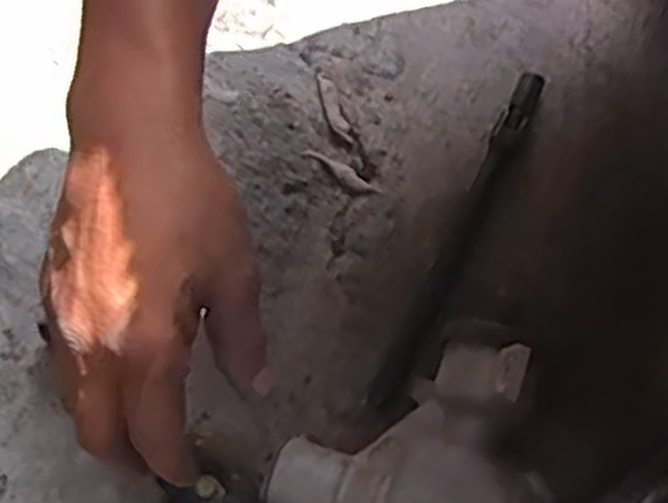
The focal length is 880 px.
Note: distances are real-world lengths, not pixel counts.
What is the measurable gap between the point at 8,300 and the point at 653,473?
0.44 m

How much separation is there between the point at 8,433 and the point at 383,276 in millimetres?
274

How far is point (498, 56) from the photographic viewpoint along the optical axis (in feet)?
2.20

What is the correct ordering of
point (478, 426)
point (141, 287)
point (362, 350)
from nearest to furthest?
point (141, 287) < point (478, 426) < point (362, 350)

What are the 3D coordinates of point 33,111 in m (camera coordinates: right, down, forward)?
(-0.220, -0.102, 0.640)

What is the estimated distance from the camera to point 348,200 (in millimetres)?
643

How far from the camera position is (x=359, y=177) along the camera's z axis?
2.123 ft

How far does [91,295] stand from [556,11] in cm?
47.6

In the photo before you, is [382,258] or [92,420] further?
[382,258]

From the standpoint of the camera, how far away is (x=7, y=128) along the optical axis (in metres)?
0.64

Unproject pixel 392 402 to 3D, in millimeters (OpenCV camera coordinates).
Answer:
(37, 98, 570)

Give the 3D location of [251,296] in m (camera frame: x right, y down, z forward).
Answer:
(-0.034, 0.019, 0.356)

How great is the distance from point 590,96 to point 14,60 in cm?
42.3

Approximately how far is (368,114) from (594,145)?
163mm

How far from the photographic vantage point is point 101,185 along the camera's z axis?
32.8cm

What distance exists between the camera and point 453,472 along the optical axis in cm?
47.7

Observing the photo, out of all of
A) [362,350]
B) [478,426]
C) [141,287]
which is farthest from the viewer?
[362,350]

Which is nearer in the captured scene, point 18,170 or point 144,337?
point 144,337

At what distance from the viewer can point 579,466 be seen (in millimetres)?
569

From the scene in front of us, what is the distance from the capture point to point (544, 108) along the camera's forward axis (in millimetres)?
659

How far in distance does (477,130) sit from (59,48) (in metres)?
0.31

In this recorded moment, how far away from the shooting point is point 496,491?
476mm

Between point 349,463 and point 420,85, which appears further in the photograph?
point 420,85
